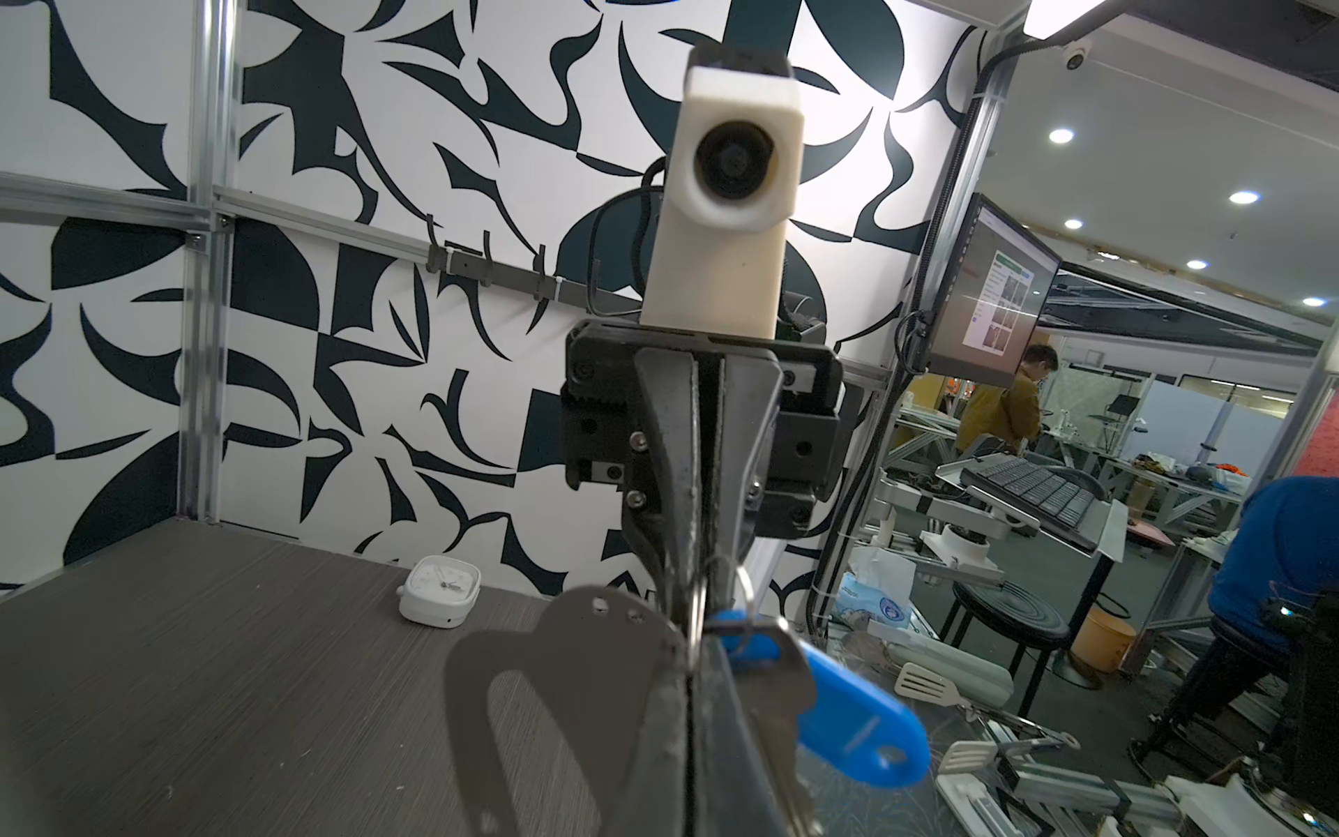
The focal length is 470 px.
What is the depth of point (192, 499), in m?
0.726
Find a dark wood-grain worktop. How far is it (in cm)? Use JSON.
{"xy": [217, 688], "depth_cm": 48.3}
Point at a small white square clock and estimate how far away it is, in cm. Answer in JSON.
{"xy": [440, 588], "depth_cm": 64.1}
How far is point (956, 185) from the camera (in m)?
0.678
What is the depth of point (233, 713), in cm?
46.5
